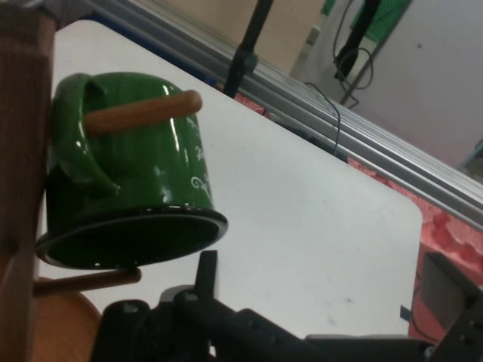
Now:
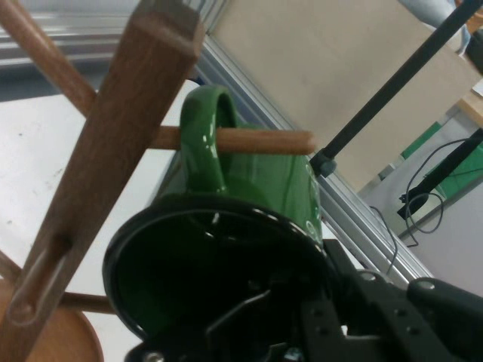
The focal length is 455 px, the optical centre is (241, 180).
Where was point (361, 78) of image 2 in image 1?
out of view
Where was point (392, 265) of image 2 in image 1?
[339, 130]
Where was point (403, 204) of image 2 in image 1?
[336, 67]
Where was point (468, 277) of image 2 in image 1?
[410, 115]
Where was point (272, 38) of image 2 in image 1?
out of view
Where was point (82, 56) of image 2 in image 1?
out of view
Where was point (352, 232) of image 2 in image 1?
[295, 113]
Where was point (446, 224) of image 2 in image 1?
[378, 74]
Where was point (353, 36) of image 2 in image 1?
out of view
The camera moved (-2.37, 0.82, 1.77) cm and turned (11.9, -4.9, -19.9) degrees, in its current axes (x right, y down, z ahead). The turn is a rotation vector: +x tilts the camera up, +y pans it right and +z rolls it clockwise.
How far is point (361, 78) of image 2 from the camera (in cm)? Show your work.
In image 1: out of view, so can't triangulate
Depth ≈ 85.5 cm
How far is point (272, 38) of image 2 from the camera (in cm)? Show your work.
In image 1: out of view, so can't triangulate
Depth ≈ 93.4 cm
